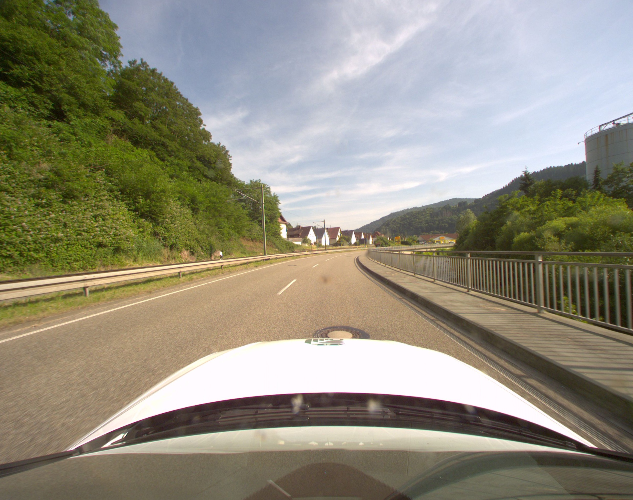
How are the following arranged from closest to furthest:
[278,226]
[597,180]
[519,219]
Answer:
[519,219] → [597,180] → [278,226]

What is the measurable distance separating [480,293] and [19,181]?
21.1 m

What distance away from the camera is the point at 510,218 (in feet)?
112

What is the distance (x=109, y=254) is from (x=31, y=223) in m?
4.03

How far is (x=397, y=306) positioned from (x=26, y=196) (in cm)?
1864

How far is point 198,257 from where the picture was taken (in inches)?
973

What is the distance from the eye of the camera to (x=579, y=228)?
20659 millimetres

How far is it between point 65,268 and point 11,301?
9.82 metres

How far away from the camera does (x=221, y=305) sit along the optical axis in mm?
6400

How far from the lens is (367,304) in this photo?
6449 mm

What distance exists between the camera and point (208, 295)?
7.94m

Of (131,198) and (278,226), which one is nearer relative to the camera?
(131,198)

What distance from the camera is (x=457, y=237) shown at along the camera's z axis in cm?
6202

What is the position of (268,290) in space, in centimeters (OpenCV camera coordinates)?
(-192, 152, 860)

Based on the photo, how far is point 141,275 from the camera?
27.1ft

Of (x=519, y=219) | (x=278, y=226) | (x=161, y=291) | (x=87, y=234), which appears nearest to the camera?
(x=161, y=291)

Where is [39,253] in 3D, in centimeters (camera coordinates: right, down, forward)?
(-1410, 22, 1186)

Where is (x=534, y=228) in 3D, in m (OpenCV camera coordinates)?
(27.10, -2.53, 30.00)

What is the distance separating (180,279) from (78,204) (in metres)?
10.3

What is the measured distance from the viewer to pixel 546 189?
39496mm

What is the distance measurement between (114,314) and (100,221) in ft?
45.8

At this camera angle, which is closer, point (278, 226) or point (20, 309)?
point (20, 309)
